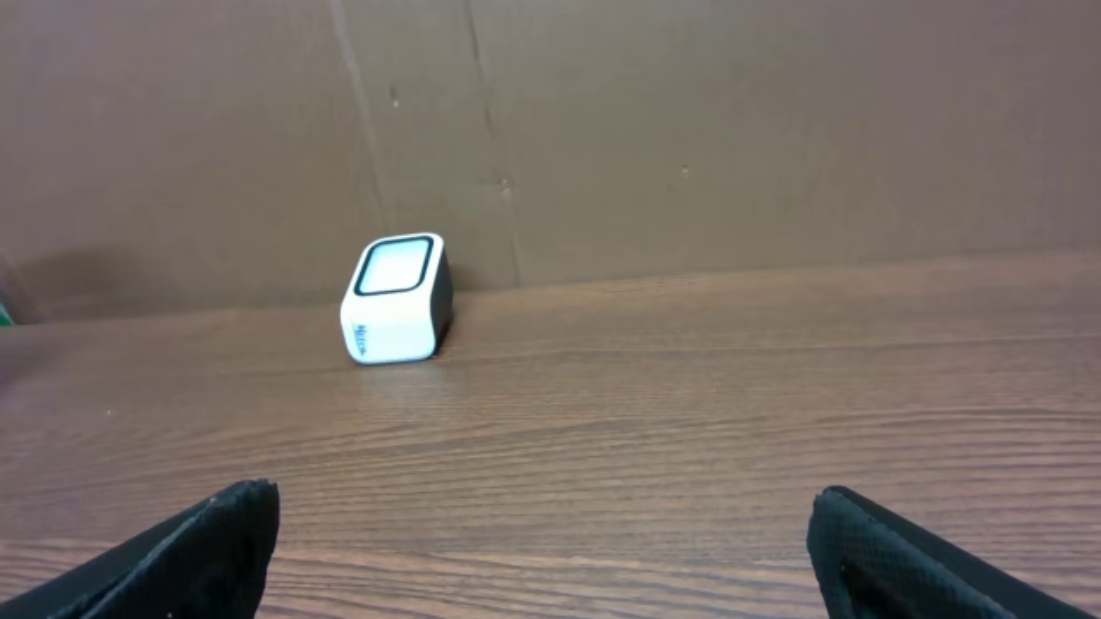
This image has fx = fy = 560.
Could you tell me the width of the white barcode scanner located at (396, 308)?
roughly 107 millimetres
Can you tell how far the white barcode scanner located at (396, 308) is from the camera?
It's about 508 millimetres away.
